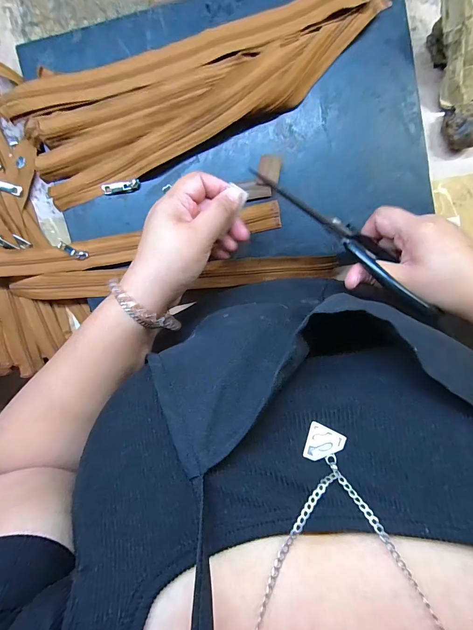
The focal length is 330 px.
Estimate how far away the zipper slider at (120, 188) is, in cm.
36.1
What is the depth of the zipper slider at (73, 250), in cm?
37.1
